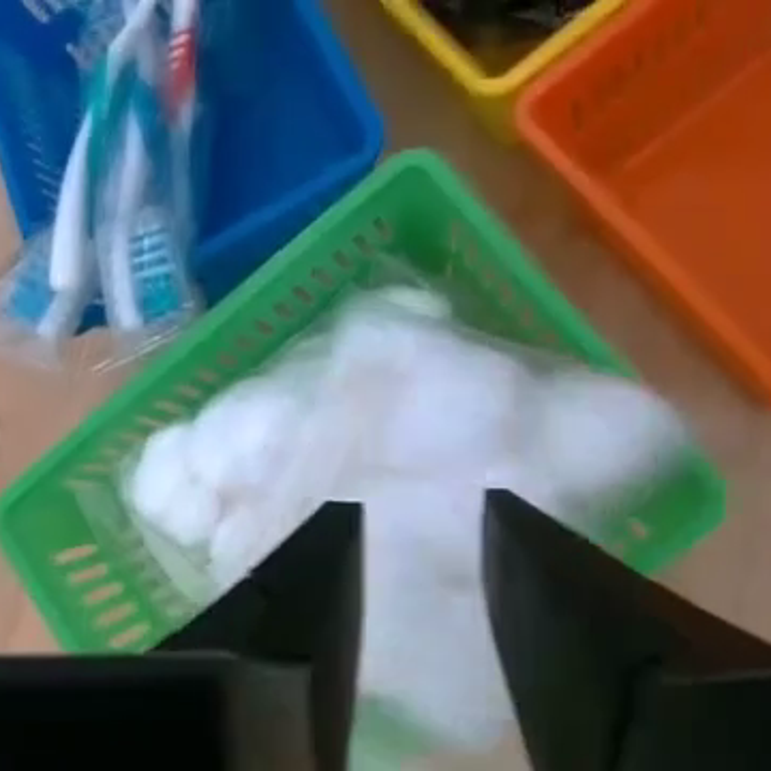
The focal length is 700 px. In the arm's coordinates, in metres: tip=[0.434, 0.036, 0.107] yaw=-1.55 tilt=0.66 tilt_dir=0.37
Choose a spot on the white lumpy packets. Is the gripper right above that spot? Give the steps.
White lumpy packets: pixel (392, 437)
Going straight down, the gripper lands at: (457, 533)
Error right in the image ~ -0.015 m
Error up in the image ~ 0.022 m
Image right, in the arm's axes = (cos(yaw), sin(yaw)) = (cos(-1.55), sin(-1.55)) = (0.021, -1.000)
Image up, in the arm's axes = (-sin(yaw), cos(yaw)) = (1.000, 0.021)
Move = error right * image right + error up * image up = -0.015 * (0.021, -1.000) + 0.022 * (1.000, 0.021) = (0.022, 0.015) m
New position = tip + move = (0.434, 0.036) + (0.022, 0.015) = (0.456, 0.051) m
Length of the move = sqrt(0.022**2 + 0.015**2) = 0.027 m
Lined up (within 0.02 m)? 0.027 >= 0.02, so no
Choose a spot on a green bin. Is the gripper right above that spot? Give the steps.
Green bin: pixel (86, 555)
Going straight down, the gripper lands at: (457, 533)
Error right in the image ~ -0.108 m
Error up in the image ~ -0.003 m
Image right, in the arm's axes = (cos(yaw), sin(yaw)) = (cos(-1.55), sin(-1.55)) = (0.021, -1.000)
Image up, in the arm's axes = (-sin(yaw), cos(yaw)) = (1.000, 0.021)
Move = error right * image right + error up * image up = -0.108 * (0.021, -1.000) + (-0.003) * (1.000, 0.021) = (-0.005, 0.108) m
New position = tip + move = (0.434, 0.036) + (-0.005, 0.108) = (0.429, 0.144) m
Length of the move = sqrt((-0.005)**2 + 0.108**2) = 0.108 m
Lined up (within 0.02 m)? 0.108 >= 0.02, so no
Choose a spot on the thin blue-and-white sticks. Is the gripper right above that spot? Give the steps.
Thin blue-and-white sticks: pixel (103, 180)
Going straight down, the gripper lands at: (457, 533)
Error right in the image ~ -0.096 m
Error up in the image ~ 0.101 m
Image right, in the arm's axes = (cos(yaw), sin(yaw)) = (cos(-1.55), sin(-1.55)) = (0.021, -1.000)
Image up, in the arm's axes = (-sin(yaw), cos(yaw)) = (1.000, 0.021)
Move = error right * image right + error up * image up = -0.096 * (0.021, -1.000) + 0.101 * (1.000, 0.021) = (0.099, 0.098) m
New position = tip + move = (0.434, 0.036) + (0.099, 0.098) = (0.533, 0.134) m
Length of the move = sqrt(0.099**2 + 0.098**2) = 0.139 m
Lined up (within 0.02 m)? 0.139 >= 0.02, so no
